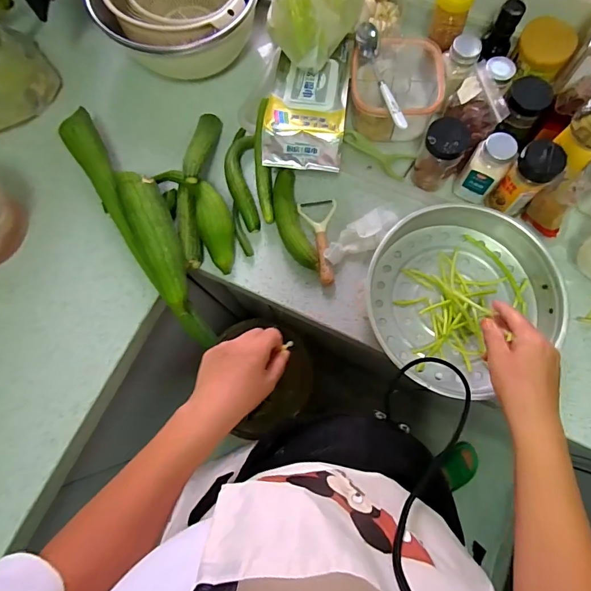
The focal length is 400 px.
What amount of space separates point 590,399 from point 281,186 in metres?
0.524

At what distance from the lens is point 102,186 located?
2.005 feet

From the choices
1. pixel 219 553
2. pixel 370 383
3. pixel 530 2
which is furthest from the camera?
pixel 370 383

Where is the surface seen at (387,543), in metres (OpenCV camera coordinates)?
(0.066, 0.171, 0.293)

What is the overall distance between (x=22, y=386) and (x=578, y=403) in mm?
753

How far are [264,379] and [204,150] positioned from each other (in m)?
0.357

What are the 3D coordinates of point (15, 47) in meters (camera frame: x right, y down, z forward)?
(-0.447, -0.401, 0.646)

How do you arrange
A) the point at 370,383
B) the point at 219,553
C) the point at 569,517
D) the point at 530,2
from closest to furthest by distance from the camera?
the point at 219,553, the point at 569,517, the point at 530,2, the point at 370,383

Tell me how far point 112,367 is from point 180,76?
469mm

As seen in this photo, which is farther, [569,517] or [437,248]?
[437,248]

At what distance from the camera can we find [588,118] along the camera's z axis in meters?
0.436

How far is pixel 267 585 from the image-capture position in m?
0.241

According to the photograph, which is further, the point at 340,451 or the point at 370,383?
the point at 370,383

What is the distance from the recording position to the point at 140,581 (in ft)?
0.846

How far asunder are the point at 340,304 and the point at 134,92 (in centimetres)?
50.7

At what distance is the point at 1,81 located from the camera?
2.085ft

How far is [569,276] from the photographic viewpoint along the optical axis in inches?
22.43

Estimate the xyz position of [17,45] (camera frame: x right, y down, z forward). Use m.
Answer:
(-0.445, -0.405, 0.647)

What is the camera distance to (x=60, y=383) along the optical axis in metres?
0.585

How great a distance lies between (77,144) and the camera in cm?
60.9

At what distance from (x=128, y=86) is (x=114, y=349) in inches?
17.59

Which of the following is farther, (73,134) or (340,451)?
(73,134)

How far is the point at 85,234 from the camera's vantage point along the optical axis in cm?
62.8
